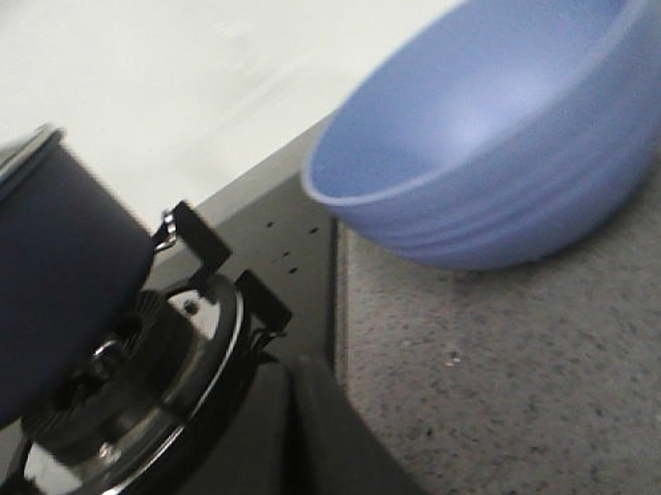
To get the pot at 5,265 over to the lighter blue bowl at 472,121, would it have to go right or left in the image?
Right
In screen terms, is the lighter blue bowl at 472,121 up or down from the pot at 5,265?
Up
